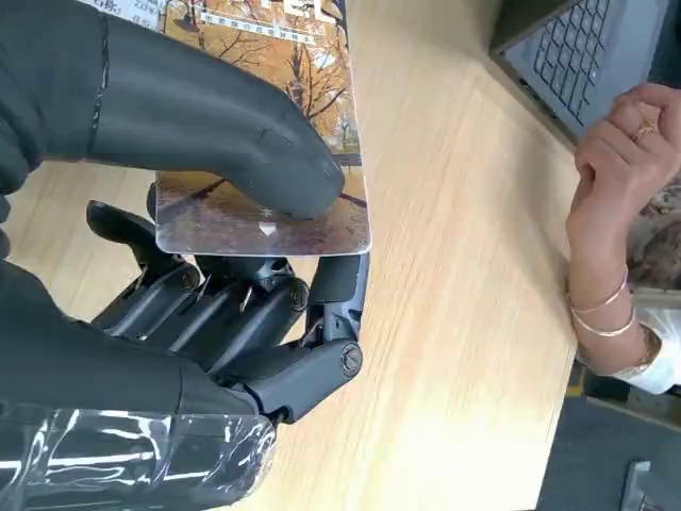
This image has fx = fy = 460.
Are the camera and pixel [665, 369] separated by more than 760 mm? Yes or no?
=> no
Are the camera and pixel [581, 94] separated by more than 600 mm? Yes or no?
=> no
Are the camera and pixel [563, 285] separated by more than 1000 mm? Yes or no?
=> no
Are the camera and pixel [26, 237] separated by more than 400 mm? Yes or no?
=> no
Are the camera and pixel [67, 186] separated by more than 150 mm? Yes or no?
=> yes
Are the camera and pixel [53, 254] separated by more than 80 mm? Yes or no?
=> yes
